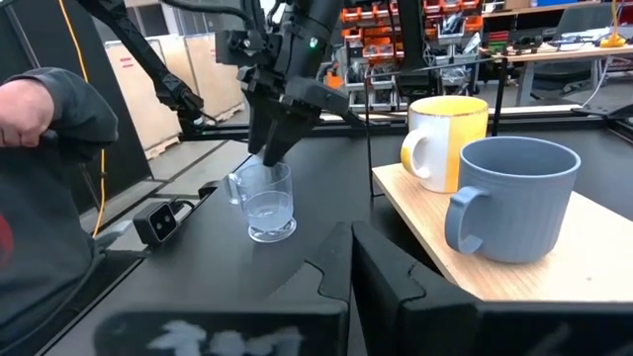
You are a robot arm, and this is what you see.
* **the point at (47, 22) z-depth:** 2.0 meters
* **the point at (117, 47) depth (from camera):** 2.7 meters
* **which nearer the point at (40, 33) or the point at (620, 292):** The point at (620, 292)
